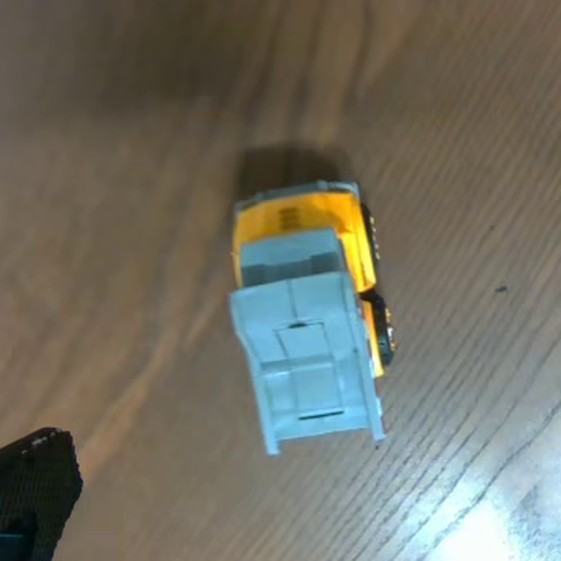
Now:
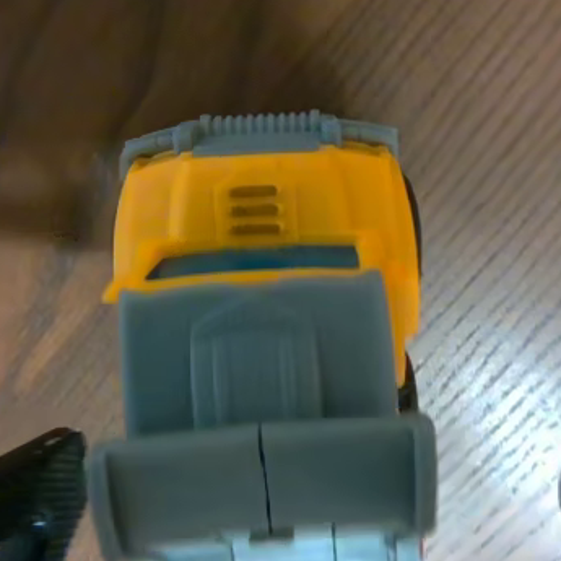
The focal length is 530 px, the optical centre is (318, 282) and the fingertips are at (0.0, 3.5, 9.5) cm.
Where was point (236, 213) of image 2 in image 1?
[282, 219]
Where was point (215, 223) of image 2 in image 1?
[273, 226]
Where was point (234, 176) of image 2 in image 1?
[281, 206]
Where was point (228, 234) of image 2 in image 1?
[280, 228]
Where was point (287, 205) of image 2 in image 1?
[302, 214]
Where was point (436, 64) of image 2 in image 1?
[383, 153]
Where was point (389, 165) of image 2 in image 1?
[350, 197]
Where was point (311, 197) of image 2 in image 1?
[312, 210]
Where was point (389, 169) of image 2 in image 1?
[349, 199]
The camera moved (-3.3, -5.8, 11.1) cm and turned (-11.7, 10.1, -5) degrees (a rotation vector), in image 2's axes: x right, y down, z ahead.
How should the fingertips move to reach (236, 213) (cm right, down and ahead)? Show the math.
Same point in image 1: (282, 219)
Lens distortion: small
Corrected for the turn = (282, 219) rotated by (11.7, -10.1, 5) degrees = (193, 94)
Disparity in y = 94 - 213 = -119 px
Pixels from centre = 94 - 282 = -188 px
Depth = (focal length * move down - pixels from centre * move ahead) / disparity = (530 * (-5.8) - (-188) * 11.1) / (-119) = (-3074 - (-2086.8)) / (-119) = -987.2 / (-119) = 8.3 cm
Right of the camera = (x - centre x) * depth / focal length = (236 - 318) * 8.3 / 530 = -1.3 cm
Down from the camera = (y - centre y) * depth / focal length = (213 - 282) * 8.3 / 530 = -1.1 cm
Offset = (right, down, depth) - fingertips = (-1.3, -1.1, 8.3) - (0.0, 3.5, 9.5) = (-1.3, -4.6, -1.2) cm
Between the fingers? no
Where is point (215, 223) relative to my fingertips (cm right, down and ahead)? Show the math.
Same point in image 1: (273, 226)
Lens distortion: small
Corrected for the turn = (273, 226) rotated by (11.7, -10.1, 5) degrees = (182, 100)
Disparity in y = 100 - 223 = -123 px
Pixels from centre = 100 - 282 = -182 px
Depth = (focal length * move down - pixels from centre * move ahead) / disparity = (530 * (-5.8) - (-182) * 11.1) / (-123) = (-3074 - (-2020.2)) / (-123) = -1053.8 / (-123) = 8.6 cm
Right of the camera = (x - centre x) * depth / focal length = (215 - 318) * 8.6 / 530 = -1.7 cm
Down from the camera = (y - centre y) * depth / focal length = (223 - 282) * 8.6 / 530 = -1.0 cm
Offset = (right, down, depth) - fingertips = (-1.7, -1.0, 8.6) - (0.0, 3.5, 9.5) = (-1.7, -4.5, -0.9) cm
Between the fingers? no
